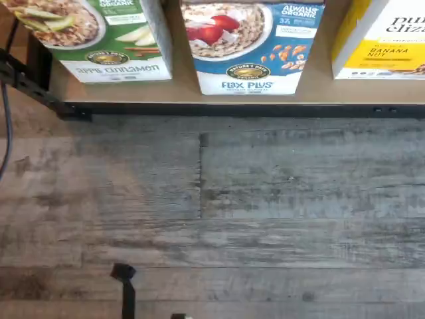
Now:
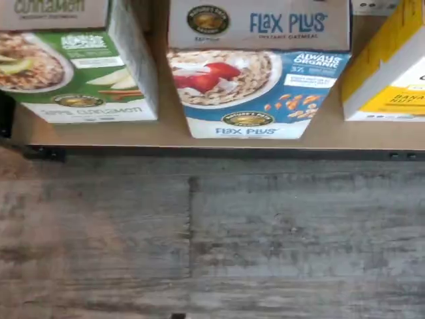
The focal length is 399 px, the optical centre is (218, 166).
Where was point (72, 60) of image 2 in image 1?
[106, 17]
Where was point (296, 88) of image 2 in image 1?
[285, 39]
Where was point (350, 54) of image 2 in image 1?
[324, 6]
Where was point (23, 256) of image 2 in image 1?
[57, 202]
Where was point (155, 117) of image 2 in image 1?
[169, 77]
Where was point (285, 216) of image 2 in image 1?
[284, 167]
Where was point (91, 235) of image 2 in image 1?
[116, 184]
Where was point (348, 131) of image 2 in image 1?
[337, 88]
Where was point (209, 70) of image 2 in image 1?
[214, 22]
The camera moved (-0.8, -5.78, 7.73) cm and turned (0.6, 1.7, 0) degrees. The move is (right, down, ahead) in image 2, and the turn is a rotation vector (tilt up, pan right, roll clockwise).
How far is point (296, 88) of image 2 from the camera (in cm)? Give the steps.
Match in image 1: (285, 39)
Lens distortion: small
Without the rotation = (285, 39) rotated by (-0.6, -1.7, 0) degrees = (273, 44)
Disparity in y = 44 - 88 = -44 px
Pixels from centre = 44 - 166 = -122 px
Depth = (focal length · move down - pixels from centre · move ahead) / disparity = (399 · (-5.78) - (-122) · 7.73) / (-44) = (-2306.22 - (-943.06)) / (-44) = -1363.16 / (-44) = 31.0 cm
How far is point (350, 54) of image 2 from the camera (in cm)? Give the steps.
Match in image 1: (324, 6)
Lens distortion: small
Without the rotation = (324, 6) rotated by (-0.6, -1.7, 0) degrees = (311, 12)
Disparity in y = 12 - 54 = -42 px
Pixels from centre = 12 - 166 = -154 px
Depth = (focal length · move down - pixels from centre · move ahead) / disparity = (399 · (-5.78) - (-154) · 7.73) / (-42) = (-2306.22 - (-1190.42)) / (-42) = -1115.8 / (-42) = 26.6 cm
